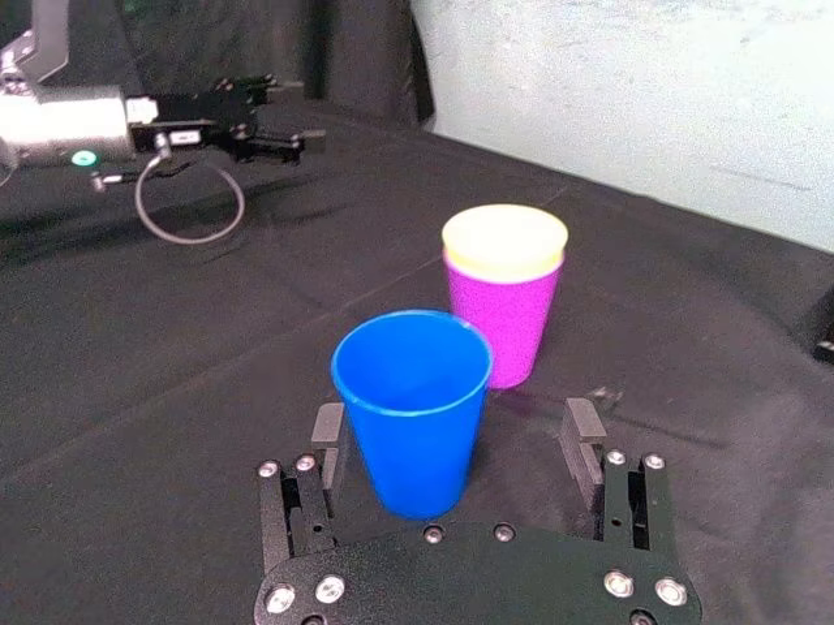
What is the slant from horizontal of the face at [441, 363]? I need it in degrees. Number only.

86

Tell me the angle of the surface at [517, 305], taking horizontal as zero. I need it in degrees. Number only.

82

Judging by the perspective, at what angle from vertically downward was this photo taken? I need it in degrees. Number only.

54

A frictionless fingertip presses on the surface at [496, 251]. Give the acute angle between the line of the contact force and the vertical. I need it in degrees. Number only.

3

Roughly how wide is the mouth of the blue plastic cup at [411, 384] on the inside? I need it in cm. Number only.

6.0

